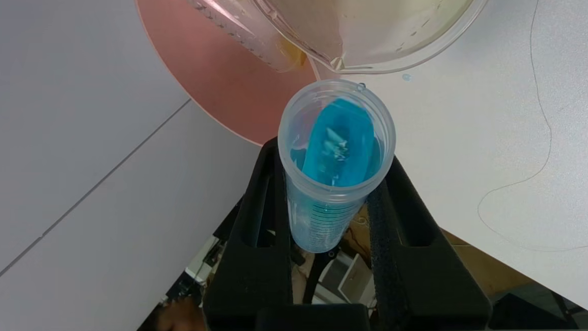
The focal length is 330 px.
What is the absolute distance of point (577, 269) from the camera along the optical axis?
0.278 meters

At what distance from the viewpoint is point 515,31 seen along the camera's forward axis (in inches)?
6.73

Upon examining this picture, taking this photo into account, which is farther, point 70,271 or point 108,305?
point 108,305

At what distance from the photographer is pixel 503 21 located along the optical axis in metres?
0.171

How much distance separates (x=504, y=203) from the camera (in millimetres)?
270

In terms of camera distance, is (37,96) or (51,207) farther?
(51,207)

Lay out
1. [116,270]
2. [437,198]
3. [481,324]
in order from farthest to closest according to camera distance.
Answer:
[116,270] → [437,198] → [481,324]

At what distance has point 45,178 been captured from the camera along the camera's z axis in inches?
11.71

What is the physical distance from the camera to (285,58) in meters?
0.237

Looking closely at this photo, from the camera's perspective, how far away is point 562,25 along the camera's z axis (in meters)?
0.158

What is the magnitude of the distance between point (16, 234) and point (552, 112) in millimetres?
435

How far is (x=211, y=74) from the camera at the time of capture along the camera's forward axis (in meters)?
0.271

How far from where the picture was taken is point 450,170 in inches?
10.92

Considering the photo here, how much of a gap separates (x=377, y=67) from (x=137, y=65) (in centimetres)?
29.1

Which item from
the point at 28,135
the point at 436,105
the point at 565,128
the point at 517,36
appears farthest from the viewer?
the point at 28,135

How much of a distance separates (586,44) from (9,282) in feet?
1.590

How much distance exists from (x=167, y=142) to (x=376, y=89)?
11.47 inches

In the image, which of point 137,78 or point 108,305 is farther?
point 108,305

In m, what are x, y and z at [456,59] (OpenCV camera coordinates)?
(0.102, -0.067, 0.201)

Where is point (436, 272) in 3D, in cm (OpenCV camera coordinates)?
(3.1, 2.3, 7.1)

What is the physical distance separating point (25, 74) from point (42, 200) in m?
0.127

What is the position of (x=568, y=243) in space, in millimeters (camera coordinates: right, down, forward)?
(224, 64, 263)

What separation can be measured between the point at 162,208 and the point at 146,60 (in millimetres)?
249
